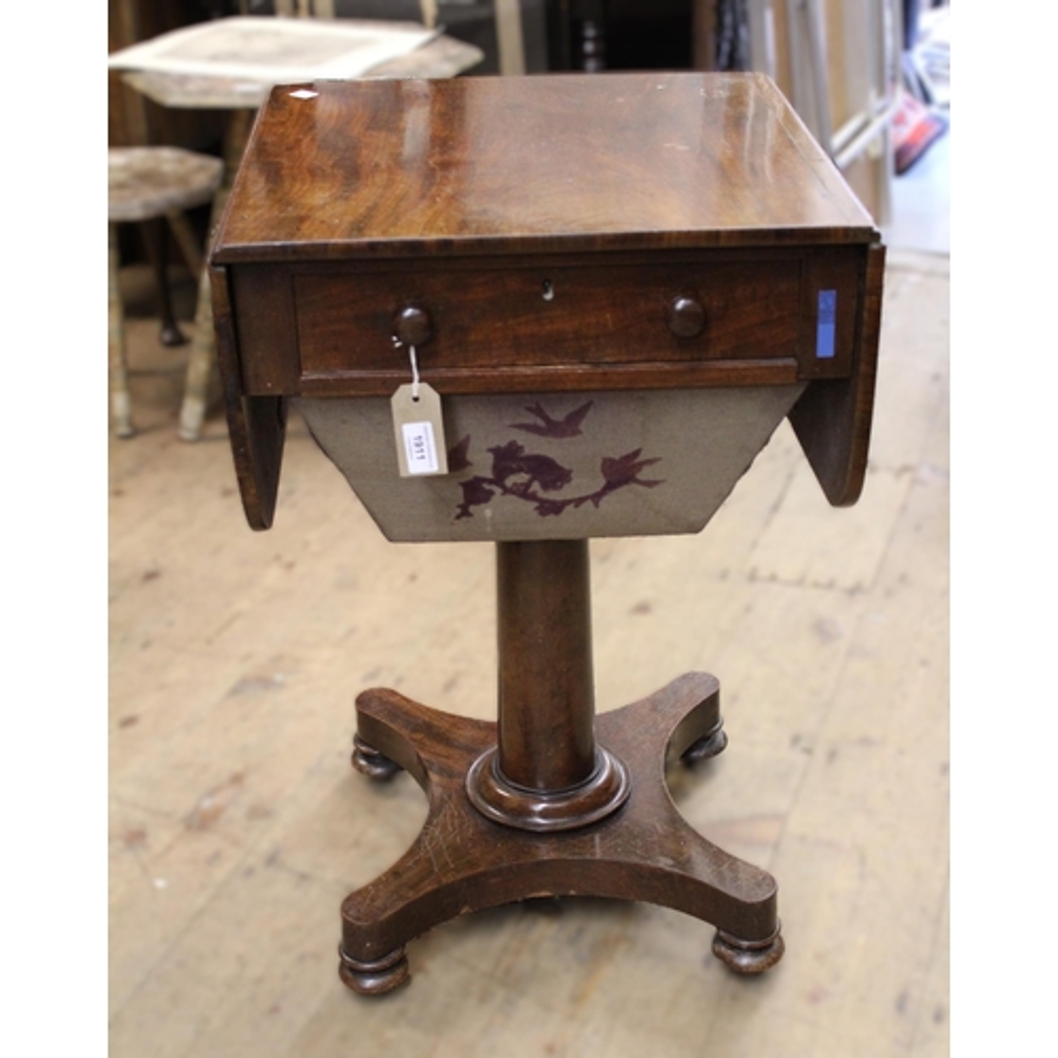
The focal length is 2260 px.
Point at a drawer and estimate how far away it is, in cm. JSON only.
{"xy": [549, 324], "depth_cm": 172.7}
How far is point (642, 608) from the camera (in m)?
2.665
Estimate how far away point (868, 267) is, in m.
1.694
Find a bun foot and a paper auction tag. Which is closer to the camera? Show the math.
Bun foot: at (748, 953), depth ≈ 205.1 cm
Paper auction tag: at (420, 430), depth ≈ 174.9 cm
Comparison: 174.9 < 205.1
Closer: paper auction tag
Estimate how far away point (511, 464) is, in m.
1.814
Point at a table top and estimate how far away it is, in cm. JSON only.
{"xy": [532, 168], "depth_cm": 183.4}
